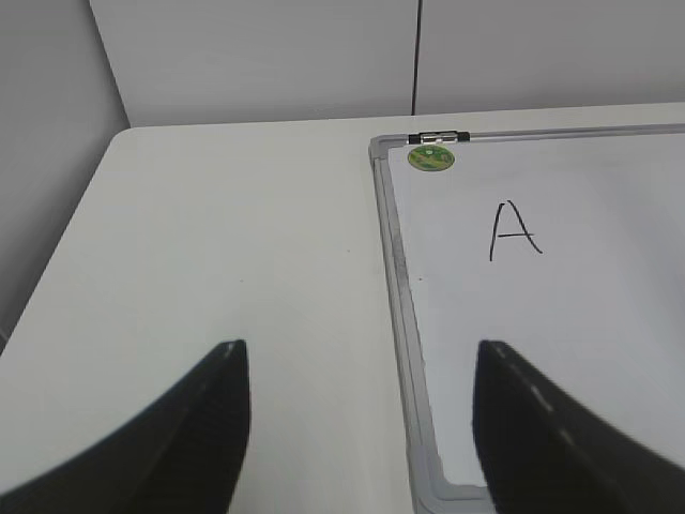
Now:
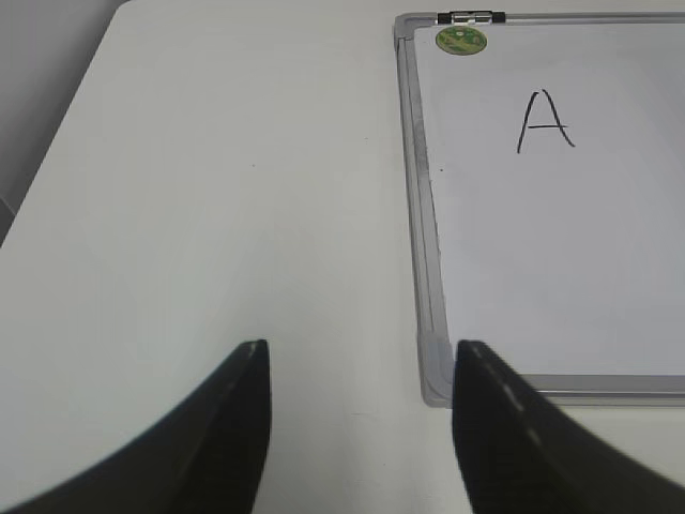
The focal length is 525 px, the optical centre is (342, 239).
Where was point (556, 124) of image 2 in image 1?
[523, 233]
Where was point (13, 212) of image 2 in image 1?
[5, 336]
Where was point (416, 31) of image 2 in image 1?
[390, 151]
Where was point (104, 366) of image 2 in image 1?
hidden
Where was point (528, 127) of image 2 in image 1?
[497, 236]
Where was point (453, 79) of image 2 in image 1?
[426, 194]
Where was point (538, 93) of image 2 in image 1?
[505, 204]
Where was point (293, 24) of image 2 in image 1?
[278, 147]
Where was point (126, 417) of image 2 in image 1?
out of view
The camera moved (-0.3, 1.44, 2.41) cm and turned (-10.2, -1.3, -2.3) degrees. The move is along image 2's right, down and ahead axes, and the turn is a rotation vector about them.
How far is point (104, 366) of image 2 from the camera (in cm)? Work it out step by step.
Same point in image 1: hidden, so can't triangulate
Depth by eye ≈ 36.3 cm
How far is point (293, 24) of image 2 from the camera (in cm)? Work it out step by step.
Same point in image 1: (278, 147)
Lens distortion: small
Corrected for the turn = (278, 147) rotated by (10.2, 1.3, 2.3) degrees = (293, 44)
Parallax in y = 44 − 24 = 20 px
Pixels from centre = 44 − 239 = -195 px
Depth = (focal length × move down − pixels from centre × move ahead) / parallax = (525 × 1.44 − (-195) × 2.41) / 20 = (756 − (-469.95)) / 20 = 1225.95 / 20 = 61.3 cm
